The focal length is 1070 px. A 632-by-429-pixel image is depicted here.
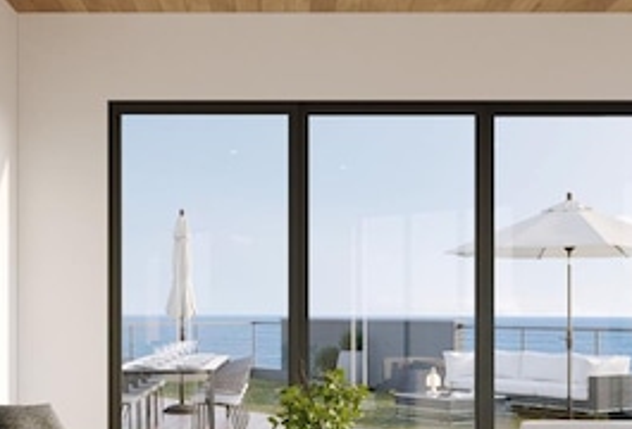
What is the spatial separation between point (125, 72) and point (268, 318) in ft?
6.08

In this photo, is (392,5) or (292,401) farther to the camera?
(392,5)

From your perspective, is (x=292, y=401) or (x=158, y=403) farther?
(x=158, y=403)

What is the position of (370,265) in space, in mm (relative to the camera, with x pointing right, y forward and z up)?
(361, 7127, -343)

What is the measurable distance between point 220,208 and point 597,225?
8.03ft

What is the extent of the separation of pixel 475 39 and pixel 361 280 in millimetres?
1726

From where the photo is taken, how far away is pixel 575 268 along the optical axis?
7134 millimetres

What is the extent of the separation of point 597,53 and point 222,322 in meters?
3.01

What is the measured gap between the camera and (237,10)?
7.03 m

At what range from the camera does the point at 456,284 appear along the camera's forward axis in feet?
23.4

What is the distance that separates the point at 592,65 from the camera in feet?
23.6

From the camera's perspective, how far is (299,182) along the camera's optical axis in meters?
7.12

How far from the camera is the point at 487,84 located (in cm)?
716

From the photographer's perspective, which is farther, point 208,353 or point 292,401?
point 208,353

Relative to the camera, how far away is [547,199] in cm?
720

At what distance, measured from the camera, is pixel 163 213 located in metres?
7.14

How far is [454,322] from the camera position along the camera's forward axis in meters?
7.12

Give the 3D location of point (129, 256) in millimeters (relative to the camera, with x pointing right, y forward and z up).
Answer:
(-1233, 7090, -278)

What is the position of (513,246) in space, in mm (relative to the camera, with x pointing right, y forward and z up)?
(1302, 7143, -218)

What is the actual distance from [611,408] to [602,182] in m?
1.50

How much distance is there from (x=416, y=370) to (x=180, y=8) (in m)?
2.79
